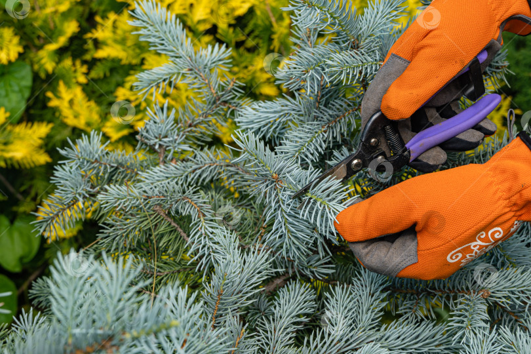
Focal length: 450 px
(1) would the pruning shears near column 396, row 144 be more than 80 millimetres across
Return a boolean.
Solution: False
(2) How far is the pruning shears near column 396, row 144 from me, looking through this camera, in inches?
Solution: 15.1 inches.
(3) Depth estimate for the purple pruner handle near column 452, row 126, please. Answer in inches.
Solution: 14.8 inches from the camera.
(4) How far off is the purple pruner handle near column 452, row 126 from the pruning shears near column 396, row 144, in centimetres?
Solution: approx 4.8 centimetres
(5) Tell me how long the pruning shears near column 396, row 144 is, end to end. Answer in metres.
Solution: It's 0.196 metres long.
